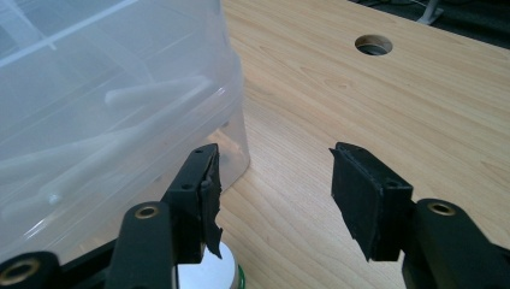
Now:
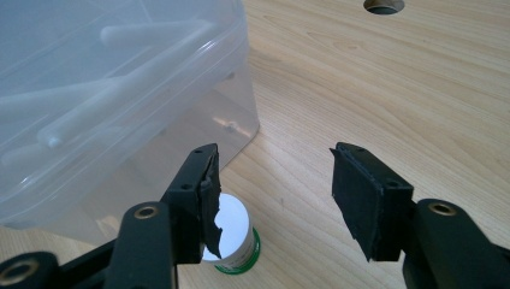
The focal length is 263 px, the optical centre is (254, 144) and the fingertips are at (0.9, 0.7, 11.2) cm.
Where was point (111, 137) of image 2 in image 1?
[111, 187]
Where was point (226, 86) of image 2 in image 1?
[221, 131]
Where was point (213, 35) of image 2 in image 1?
[211, 92]
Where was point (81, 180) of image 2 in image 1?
[78, 230]
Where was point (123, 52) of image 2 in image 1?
[126, 111]
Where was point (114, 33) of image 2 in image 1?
[119, 97]
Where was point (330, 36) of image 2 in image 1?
[322, 73]
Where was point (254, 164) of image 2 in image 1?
[243, 199]
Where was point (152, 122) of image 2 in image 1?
[150, 171]
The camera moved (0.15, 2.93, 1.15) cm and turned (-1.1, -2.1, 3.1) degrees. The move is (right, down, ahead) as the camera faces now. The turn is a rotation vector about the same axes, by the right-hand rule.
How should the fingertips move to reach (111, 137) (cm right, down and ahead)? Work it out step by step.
Match in image 1: (111, 187)
Lens distortion: small
Corrected for the turn = (111, 187) rotated by (1.1, 2.1, -3.1) degrees = (126, 188)
Disparity in y = 188 - 137 = 51 px
Pixels from centre = 188 - 144 = 44 px
Depth = (focal length * move down - pixels from centre * move ahead) / disparity = (263 * 2.93 - 44 * 1.15) / 51 = (770.59 - 50.6) / 51 = 719.99 / 51 = 14.1 cm
Right of the camera = (x - centre x) * depth / focal length = (111 - 254) * 14.1 / 263 = -7.7 cm
Down from the camera = (y - centre y) * depth / focal length = (137 - 144) * 14.1 / 263 = -0.4 cm
Offset = (right, down, depth) - fingertips = (-7.7, -0.4, 14.1) - (0.9, 0.7, 11.2) = (-8.6, -1.1, 2.9) cm
Would the fingertips close on that exact spot? no
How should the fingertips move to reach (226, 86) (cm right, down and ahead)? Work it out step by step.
Match in image 1: (221, 131)
Lens distortion: small
Corrected for the turn = (221, 131) rotated by (1.1, 2.1, -3.1) degrees = (230, 128)
Disparity in y = 128 - 86 = 42 px
Pixels from centre = 128 - 144 = -16 px
Depth = (focal length * move down - pixels from centre * move ahead) / disparity = (263 * 2.93 - (-16) * 1.15) / 42 = (770.59 - (-18.4)) / 42 = 788.99 / 42 = 18.8 cm
Right of the camera = (x - centre x) * depth / focal length = (226 - 254) * 18.8 / 263 = -2.0 cm
Down from the camera = (y - centre y) * depth / focal length = (86 - 144) * 18.8 / 263 = -4.1 cm
Offset = (right, down, depth) - fingertips = (-2.0, -4.1, 18.8) - (0.9, 0.7, 11.2) = (-2.9, -4.8, 7.6) cm
Would the fingertips close on that exact spot? no
